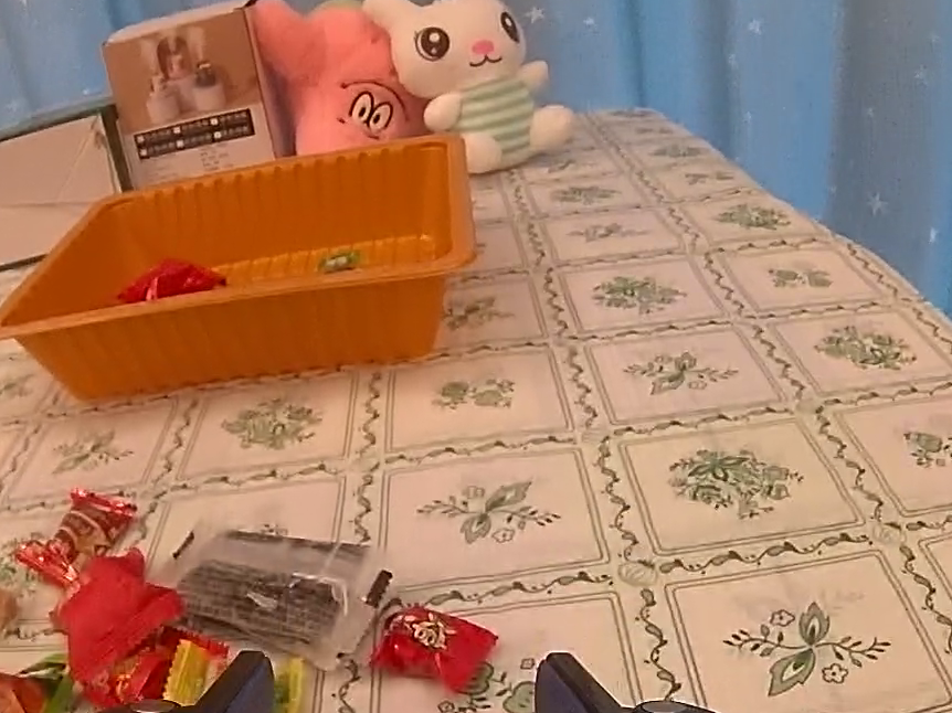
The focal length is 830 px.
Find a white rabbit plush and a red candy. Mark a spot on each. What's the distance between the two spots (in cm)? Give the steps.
White rabbit plush: at (458, 51), depth: about 61.2 cm
Red candy: at (446, 648), depth: about 25.7 cm
Offset across the image: about 40.1 cm
Depth offset = 61.2 - 25.7 = 35.5 cm
Distance = sqrt(offset across the image^2 + depth offset^2) = sqrt(40.1^2 + 35.5^2) = 53.6 cm
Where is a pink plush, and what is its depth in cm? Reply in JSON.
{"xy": [329, 55], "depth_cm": 65.8}
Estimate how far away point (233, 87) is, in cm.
65.2
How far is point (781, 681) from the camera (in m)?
0.23
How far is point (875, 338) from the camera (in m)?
0.38
